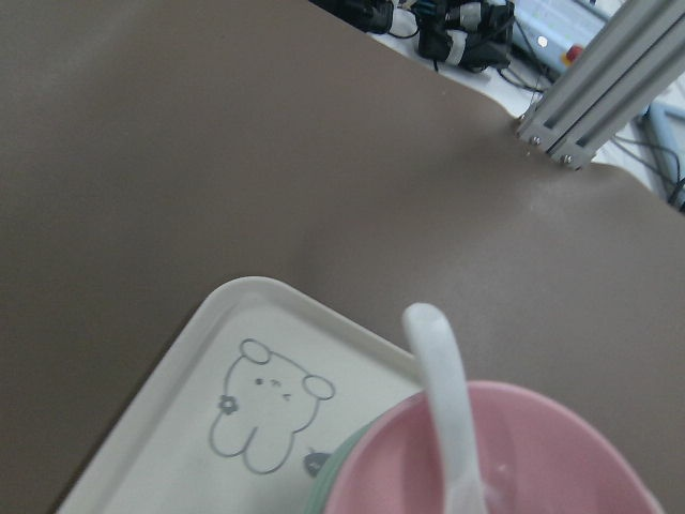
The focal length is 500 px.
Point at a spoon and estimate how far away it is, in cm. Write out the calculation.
Location: (444, 397)
Endpoints: (431, 412), (470, 404)
Span in pixels = √((470 - 431)² + (412 - 404)²) = 40 px
True span ≈ 1.7 cm
Distance from the camera = focal length · true span / span in pixels = 500 · 1.7 / 40 = 21.2 cm
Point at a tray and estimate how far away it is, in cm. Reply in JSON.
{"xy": [183, 429], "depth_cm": 26.8}
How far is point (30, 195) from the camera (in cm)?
30.9
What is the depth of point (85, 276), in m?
0.292
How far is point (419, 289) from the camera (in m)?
0.345
